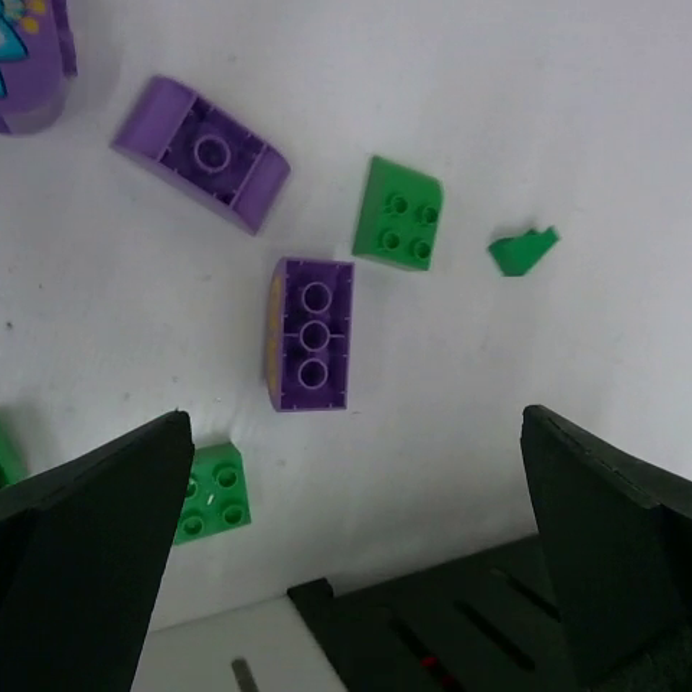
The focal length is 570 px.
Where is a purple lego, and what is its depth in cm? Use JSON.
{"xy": [176, 133], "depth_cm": 20.8}
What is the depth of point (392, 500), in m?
0.29
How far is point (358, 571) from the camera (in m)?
0.29
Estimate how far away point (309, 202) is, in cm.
25.3
